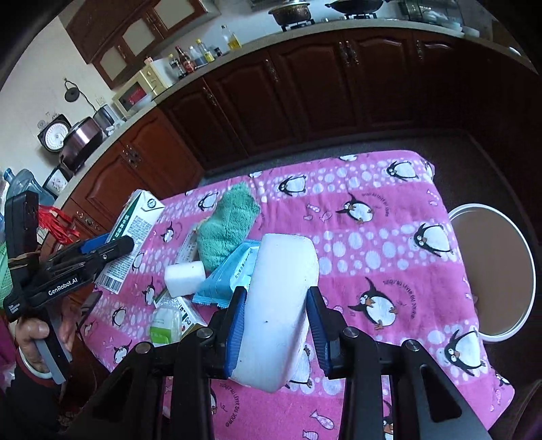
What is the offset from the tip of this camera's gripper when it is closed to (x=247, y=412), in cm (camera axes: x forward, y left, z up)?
(2.3, 2.6, -13.0)

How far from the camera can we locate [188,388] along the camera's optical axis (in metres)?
0.05

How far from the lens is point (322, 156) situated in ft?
4.00

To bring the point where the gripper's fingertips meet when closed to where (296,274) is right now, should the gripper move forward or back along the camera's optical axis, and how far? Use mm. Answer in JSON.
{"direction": "back", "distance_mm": 21}

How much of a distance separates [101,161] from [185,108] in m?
0.64

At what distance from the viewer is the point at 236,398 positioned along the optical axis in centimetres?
16.9

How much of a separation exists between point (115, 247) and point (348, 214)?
0.29 m

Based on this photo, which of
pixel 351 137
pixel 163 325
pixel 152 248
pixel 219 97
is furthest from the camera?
pixel 351 137

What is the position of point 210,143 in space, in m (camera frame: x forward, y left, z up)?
(1.291, 0.428, 0.678)

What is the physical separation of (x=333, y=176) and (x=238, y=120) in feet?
3.52

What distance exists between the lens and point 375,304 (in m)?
0.20

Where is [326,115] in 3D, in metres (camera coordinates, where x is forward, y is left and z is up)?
(1.047, -0.316, 0.738)

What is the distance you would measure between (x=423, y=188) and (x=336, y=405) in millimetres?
302

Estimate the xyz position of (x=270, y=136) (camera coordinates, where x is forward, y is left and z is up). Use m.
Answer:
(1.222, 0.013, 0.668)

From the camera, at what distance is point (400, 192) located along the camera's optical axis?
0.26 meters

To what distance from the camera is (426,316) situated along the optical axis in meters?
0.16

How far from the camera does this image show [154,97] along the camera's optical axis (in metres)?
1.04

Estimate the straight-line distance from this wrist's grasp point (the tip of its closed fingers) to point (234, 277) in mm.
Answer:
124

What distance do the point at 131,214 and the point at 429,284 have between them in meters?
0.33

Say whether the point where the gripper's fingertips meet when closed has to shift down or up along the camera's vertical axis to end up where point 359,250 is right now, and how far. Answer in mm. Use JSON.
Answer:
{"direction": "up", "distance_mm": 24}

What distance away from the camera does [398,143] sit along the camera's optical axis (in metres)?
1.05

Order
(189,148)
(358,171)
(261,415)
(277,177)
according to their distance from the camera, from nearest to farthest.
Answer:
(261,415) → (358,171) → (277,177) → (189,148)

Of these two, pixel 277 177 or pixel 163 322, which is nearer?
pixel 163 322

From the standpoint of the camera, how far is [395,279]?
0.20 metres

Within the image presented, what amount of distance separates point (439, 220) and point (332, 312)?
236mm

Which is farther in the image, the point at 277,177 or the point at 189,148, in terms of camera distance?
the point at 189,148

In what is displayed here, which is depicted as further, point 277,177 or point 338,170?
point 277,177
